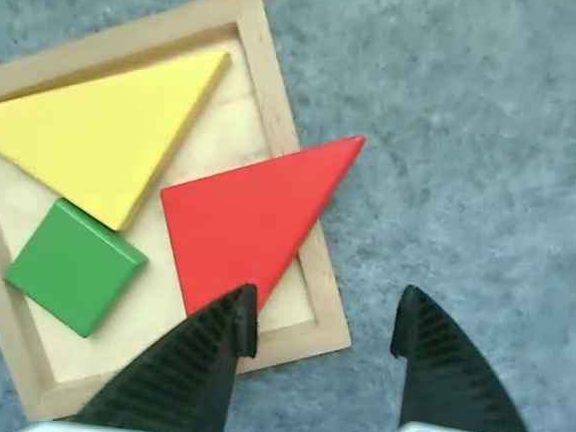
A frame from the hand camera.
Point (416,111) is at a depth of 14.8 cm.
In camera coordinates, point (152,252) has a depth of 15.8 cm.
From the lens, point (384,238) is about 15.4 cm away.
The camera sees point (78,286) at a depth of 15.2 cm.
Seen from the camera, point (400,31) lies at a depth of 14.5 cm.
